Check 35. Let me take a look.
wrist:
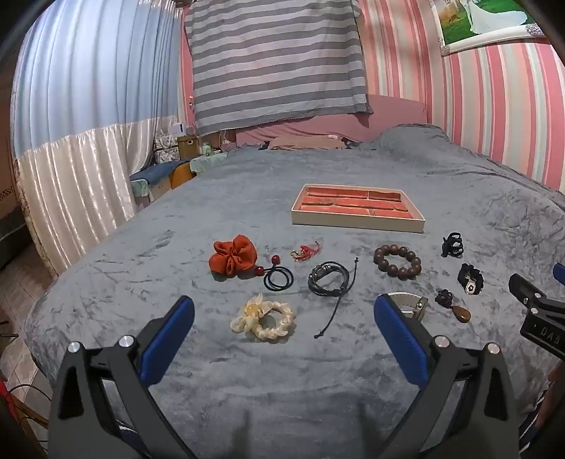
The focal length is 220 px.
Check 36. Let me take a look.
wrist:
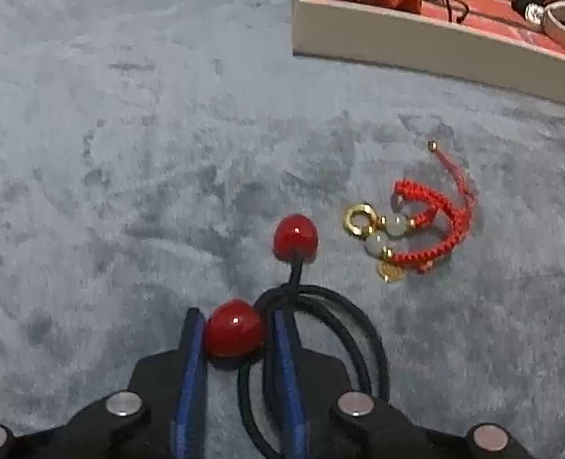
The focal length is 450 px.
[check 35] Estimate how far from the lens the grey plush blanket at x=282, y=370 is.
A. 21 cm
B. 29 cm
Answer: A
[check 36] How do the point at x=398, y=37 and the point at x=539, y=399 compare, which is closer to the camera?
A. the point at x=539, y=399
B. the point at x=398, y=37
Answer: A
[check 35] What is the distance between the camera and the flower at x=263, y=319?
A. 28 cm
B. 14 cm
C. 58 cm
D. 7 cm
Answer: A
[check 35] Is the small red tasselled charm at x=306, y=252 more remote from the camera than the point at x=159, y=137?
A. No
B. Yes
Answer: A
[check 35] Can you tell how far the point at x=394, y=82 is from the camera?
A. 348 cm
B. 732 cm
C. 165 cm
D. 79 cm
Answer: C
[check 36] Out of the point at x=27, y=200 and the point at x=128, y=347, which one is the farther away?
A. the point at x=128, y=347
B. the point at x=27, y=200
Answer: B
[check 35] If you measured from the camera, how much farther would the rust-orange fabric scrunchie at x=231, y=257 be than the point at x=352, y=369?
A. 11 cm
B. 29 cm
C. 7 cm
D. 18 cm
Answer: D
